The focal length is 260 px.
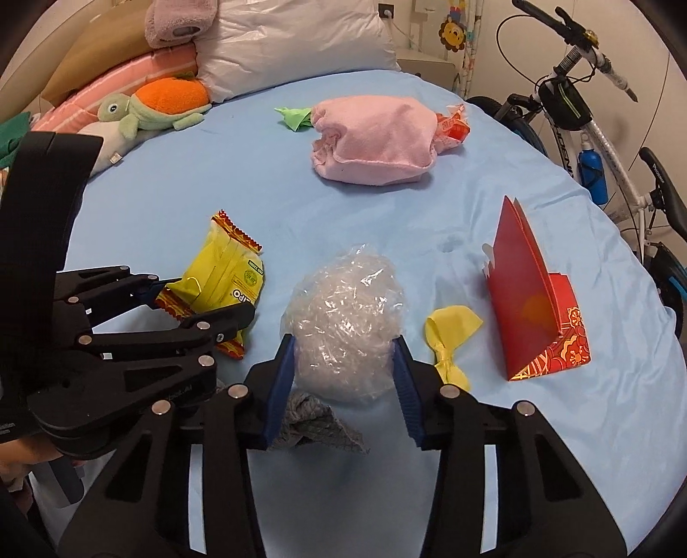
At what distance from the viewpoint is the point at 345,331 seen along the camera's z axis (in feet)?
0.406

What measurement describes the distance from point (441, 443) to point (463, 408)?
13 mm

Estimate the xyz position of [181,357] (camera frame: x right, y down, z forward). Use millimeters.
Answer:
(-66, 33, 90)

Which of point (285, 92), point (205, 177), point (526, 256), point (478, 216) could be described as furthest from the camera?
point (285, 92)

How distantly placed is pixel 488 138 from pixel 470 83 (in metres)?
1.002

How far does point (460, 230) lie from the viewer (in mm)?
216

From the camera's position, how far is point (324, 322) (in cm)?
12.7

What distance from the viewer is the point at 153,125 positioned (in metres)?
0.346

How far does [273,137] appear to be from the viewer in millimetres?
316

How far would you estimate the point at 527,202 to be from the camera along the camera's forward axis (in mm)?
242

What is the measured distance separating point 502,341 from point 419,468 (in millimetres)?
102

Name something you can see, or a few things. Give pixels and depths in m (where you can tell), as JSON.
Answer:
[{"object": "plush turtle", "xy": [158, 102], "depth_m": 0.317}, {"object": "clear plastic ball", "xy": [343, 326]}, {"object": "bicycle", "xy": [609, 152]}]

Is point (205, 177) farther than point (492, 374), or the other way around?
point (205, 177)

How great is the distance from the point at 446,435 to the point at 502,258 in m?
0.128

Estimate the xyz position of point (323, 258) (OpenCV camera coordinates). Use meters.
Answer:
(-0.015, -0.014, 0.202)

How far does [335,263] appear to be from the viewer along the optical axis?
0.151m

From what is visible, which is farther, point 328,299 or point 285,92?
point 285,92

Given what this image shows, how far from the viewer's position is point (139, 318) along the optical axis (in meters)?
0.172
